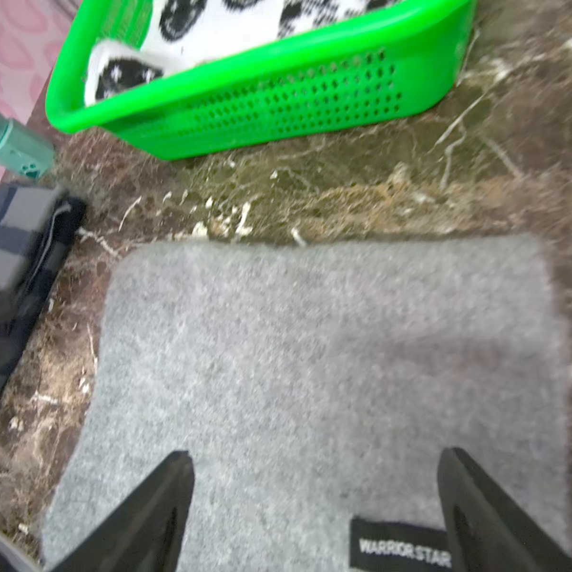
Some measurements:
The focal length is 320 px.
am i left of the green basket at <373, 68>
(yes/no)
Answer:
Yes.
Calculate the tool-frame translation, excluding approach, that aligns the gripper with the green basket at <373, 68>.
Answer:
Move the gripper 1.4 in to the right and 4.4 in up.
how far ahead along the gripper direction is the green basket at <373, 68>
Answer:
6.5 in in the pointing direction.
